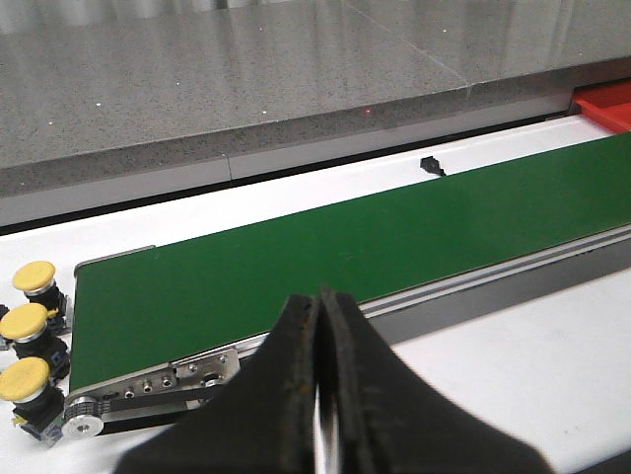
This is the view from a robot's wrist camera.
1. depth from camera for the spot at 420,65
Round it. Spell it out.
Eighty centimetres.
2. How far does the spot at 562,404 lie from the point of view of this shot? Round it. Spell it out.
Forty-two centimetres.
3. What's the camera's distance to the spot at 511,130? Round it. Spell it out.
Eighty-one centimetres.
4. Say whether the spot at 447,235 is located less than 38 centimetres from the camera that shot this.
No.
5. How much distance separates the camera from the spot at 562,306? Round it. Spell it out.
Fifty-one centimetres.
